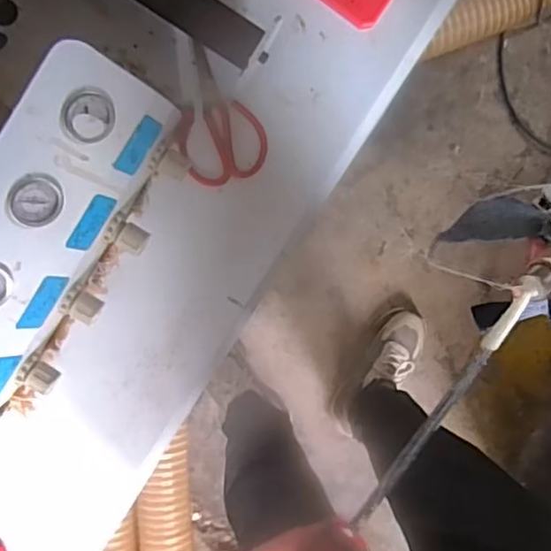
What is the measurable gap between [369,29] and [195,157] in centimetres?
24.3

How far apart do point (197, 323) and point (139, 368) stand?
0.280 ft

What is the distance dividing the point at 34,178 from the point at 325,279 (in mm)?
817

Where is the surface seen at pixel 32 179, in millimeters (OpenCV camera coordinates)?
(-212, -84, 543)

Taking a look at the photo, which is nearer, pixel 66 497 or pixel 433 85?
pixel 66 497

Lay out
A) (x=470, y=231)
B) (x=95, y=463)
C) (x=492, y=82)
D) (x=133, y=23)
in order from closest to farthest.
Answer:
(x=470, y=231) < (x=133, y=23) < (x=95, y=463) < (x=492, y=82)

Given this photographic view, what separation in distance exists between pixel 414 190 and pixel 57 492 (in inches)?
33.89

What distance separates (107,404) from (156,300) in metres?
0.135

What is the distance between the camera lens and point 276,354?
4.315 ft

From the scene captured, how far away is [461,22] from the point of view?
111.9 centimetres

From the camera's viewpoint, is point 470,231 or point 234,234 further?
point 234,234

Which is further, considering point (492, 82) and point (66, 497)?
point (492, 82)

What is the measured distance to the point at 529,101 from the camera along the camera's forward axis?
1229 millimetres

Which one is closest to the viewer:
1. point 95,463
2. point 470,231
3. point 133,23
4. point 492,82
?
point 470,231

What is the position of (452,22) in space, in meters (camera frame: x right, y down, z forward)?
(0.335, -0.478, 1.117)

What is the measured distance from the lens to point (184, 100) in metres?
0.684

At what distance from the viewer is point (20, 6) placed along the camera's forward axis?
2.169 ft

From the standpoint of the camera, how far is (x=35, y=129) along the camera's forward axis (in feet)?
1.724

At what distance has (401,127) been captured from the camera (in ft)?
4.062

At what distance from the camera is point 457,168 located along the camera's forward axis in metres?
1.263

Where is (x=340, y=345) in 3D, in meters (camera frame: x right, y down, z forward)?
(0.140, 0.146, 1.302)

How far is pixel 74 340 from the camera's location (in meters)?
0.718

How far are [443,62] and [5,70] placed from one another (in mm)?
855
